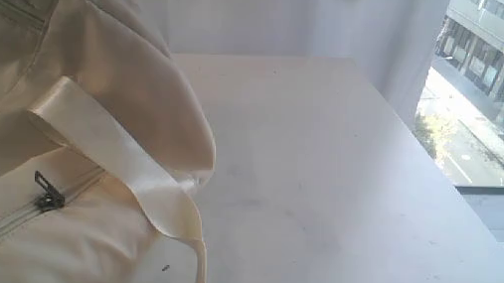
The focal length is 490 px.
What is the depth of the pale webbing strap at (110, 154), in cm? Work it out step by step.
Real size ≈ 15.9 cm
Edge pixels: (51, 88), (205, 261)
Apparent size = √((205 − 51)² + (261 − 88)²) = 232 px
Depth = focal length × real size / apparent size = 490 × 15.9 / 232 = 33.6 cm
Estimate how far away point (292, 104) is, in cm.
56.0
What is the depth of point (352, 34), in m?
0.655
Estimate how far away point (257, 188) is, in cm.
42.4
